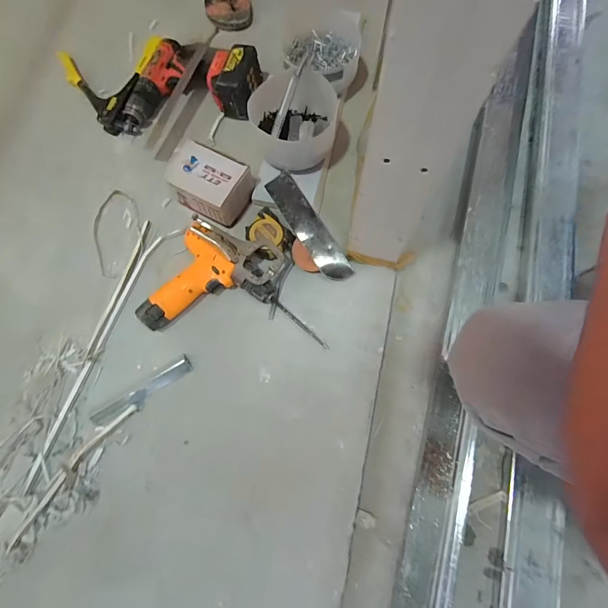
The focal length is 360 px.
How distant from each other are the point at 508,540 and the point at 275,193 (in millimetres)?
643

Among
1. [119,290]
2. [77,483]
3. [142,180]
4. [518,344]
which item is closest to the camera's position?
[518,344]

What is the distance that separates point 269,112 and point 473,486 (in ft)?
2.417

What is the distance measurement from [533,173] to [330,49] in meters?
0.459

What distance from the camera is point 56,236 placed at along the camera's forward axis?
627 millimetres

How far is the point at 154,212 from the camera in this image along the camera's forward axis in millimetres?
681

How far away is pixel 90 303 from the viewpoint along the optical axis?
62.9 centimetres

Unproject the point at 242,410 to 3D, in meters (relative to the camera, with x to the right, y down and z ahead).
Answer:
(-0.100, 0.171, 0.571)

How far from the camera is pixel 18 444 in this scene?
56.5 centimetres

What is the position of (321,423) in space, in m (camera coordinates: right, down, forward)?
(0.028, 0.187, 0.557)

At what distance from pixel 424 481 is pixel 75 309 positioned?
0.651 m

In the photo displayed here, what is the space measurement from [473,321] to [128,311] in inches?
21.11

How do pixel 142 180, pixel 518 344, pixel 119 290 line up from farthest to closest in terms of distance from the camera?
pixel 142 180 > pixel 119 290 > pixel 518 344

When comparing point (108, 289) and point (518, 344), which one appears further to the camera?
point (108, 289)

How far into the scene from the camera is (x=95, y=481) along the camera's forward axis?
551 mm

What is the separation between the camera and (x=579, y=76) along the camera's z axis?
0.727m

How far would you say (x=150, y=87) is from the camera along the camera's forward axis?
0.712 metres

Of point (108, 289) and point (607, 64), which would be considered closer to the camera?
point (108, 289)

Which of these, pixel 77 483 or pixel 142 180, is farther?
pixel 142 180

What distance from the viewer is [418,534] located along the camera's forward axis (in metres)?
0.532

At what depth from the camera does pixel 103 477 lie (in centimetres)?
55.4

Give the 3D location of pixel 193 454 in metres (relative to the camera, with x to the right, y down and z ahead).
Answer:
(-0.173, 0.236, 0.555)

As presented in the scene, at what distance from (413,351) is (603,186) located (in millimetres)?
520
